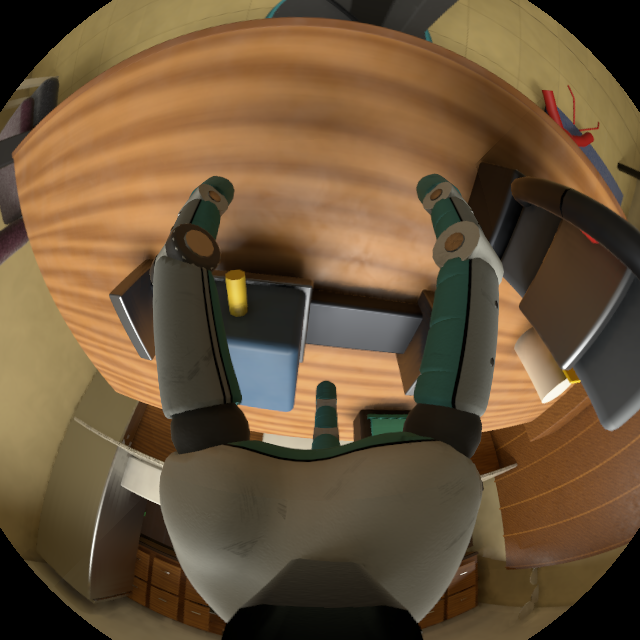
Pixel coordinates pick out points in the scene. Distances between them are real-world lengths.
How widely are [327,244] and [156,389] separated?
22.11 inches

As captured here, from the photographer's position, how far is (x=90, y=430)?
1.30 m

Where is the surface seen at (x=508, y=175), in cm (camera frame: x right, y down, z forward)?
(15.4, -11.8, 11.6)

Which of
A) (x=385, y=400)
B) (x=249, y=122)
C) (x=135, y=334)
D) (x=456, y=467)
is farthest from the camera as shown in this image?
(x=385, y=400)

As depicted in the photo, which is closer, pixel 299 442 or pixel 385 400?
pixel 385 400

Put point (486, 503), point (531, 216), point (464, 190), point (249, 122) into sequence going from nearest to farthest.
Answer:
1. point (531, 216)
2. point (249, 122)
3. point (464, 190)
4. point (486, 503)

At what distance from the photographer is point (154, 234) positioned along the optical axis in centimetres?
21.5

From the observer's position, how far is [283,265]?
9.66 inches

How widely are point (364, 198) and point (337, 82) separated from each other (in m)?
0.12

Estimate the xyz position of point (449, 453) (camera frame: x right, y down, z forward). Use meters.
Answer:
(0.022, 0.023, 0.030)

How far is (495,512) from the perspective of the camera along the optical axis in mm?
1562

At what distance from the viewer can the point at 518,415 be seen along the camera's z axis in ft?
1.84

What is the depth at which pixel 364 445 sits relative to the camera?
36mm

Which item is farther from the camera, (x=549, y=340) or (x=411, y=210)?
(x=411, y=210)

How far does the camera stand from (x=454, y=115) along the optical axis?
0.12 m

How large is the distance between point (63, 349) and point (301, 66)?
3.01 meters

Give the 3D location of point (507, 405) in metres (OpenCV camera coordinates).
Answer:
(0.556, 0.254, 0.489)

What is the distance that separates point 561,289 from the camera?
0.261 feet

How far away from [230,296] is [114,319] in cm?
35.4

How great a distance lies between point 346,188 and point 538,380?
40.4 centimetres

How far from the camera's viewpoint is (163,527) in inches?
55.81

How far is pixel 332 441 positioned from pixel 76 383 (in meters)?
3.17

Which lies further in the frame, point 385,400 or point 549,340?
point 385,400
